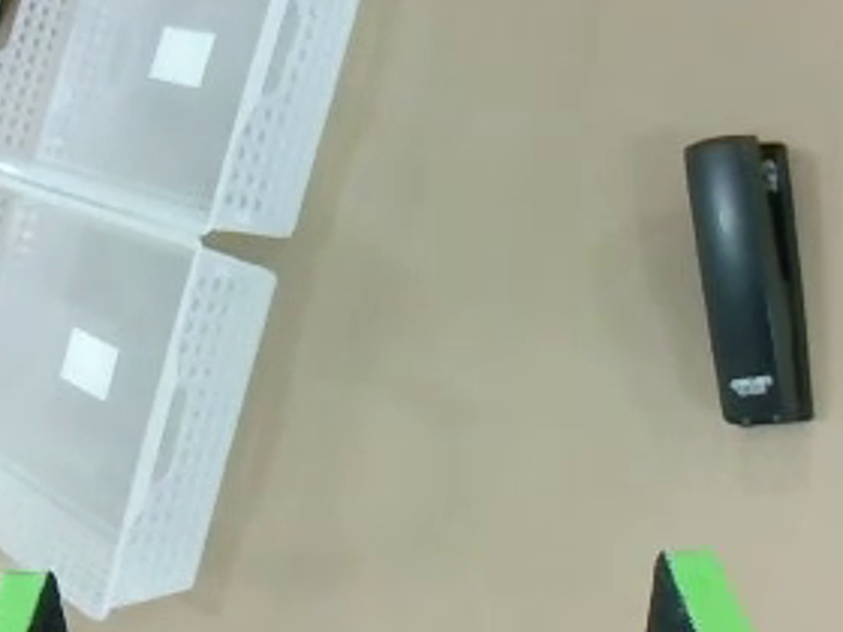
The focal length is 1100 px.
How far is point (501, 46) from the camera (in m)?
0.55
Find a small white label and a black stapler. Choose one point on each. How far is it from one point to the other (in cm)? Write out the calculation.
Small white label: at (182, 52), depth ≈ 69.0 cm
Black stapler: at (739, 173), depth ≈ 40.7 cm
Difference across the image ≈ 27.8 cm
Depth difference = 69.0 − 40.7 = 28.3 cm
Total distance = √(difference across the image² + depth difference²) = √(27.8² + 28.3²) = 39.7 cm
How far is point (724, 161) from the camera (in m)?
0.41
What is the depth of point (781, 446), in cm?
43.0
